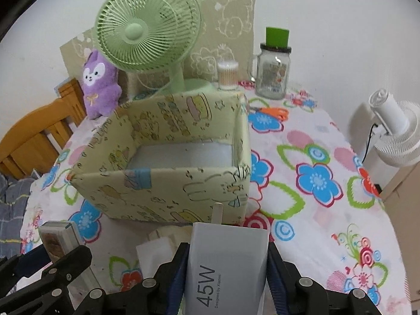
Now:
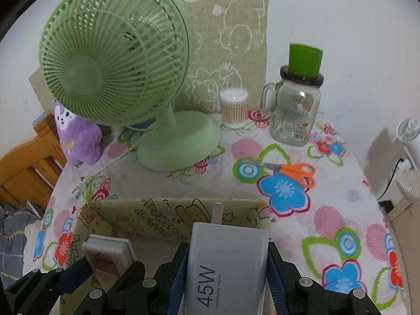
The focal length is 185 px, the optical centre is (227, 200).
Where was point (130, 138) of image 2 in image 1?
[144, 97]
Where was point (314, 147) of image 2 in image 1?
[290, 101]
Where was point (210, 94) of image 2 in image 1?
[210, 67]
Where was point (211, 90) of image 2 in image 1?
[211, 65]
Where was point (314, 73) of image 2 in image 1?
[283, 45]
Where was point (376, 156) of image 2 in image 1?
[357, 131]
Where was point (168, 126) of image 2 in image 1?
[178, 82]
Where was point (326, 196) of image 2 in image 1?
[297, 125]
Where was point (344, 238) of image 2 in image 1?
[313, 150]
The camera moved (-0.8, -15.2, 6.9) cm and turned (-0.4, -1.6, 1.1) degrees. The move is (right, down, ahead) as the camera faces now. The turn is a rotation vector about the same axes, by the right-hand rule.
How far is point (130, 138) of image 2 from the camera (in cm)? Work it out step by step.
In image 1: (144, 97)
Lens distortion: too large to triangulate
Depth by eye ~ 37.8 cm
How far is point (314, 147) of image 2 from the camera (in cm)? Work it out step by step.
In image 1: (290, 101)
Lens distortion: too large to triangulate
Depth by eye ~ 32.6 cm
